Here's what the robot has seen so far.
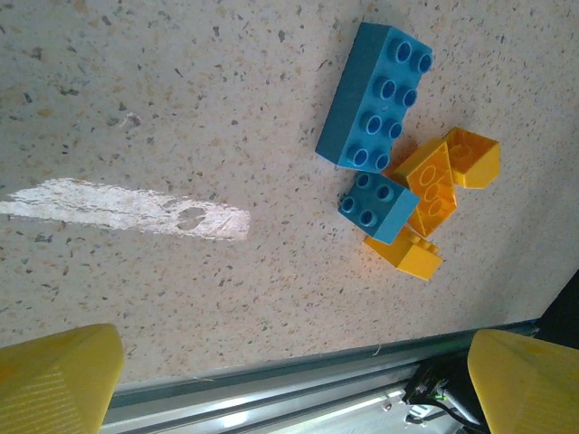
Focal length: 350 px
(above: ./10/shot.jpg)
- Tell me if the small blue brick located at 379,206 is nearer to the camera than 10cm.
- no
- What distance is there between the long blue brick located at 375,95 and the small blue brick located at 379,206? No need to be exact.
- ~6cm
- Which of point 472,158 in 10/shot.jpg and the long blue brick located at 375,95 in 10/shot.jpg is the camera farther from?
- Point 472,158 in 10/shot.jpg, by depth.
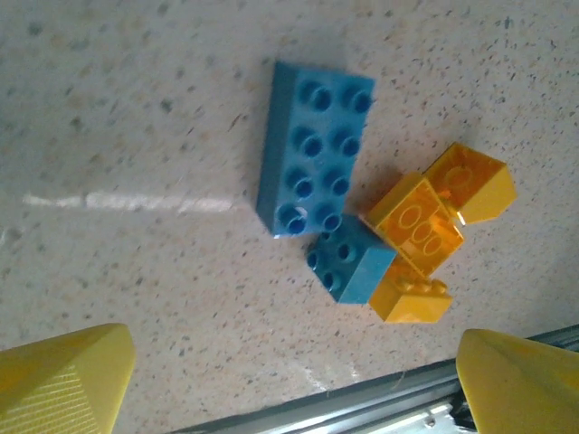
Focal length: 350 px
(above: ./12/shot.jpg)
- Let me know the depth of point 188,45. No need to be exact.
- I'd say 11cm.
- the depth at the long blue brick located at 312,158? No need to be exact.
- I'd say 13cm.
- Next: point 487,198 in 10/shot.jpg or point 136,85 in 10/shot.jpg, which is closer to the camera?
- Point 136,85 in 10/shot.jpg.
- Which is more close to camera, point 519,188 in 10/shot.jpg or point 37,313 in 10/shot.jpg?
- The closer one is point 37,313 in 10/shot.jpg.
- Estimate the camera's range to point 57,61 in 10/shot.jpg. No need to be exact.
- Point 57,61 in 10/shot.jpg sits about 11cm away.
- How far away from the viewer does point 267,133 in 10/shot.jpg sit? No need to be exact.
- 16cm or so.
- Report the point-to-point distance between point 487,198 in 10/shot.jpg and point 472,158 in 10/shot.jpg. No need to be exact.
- Close to 11cm.
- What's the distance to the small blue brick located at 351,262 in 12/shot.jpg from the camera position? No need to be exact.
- 16cm from the camera.
